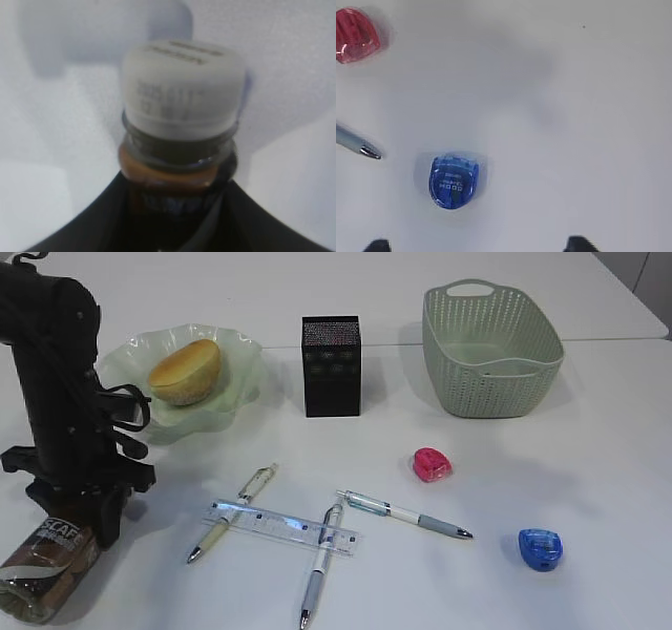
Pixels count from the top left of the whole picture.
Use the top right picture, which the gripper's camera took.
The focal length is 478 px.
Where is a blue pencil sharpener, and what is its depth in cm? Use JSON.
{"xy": [454, 180], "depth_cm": 37.0}
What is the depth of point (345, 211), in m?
0.40
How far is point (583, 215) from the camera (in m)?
0.38
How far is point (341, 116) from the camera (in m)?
0.40
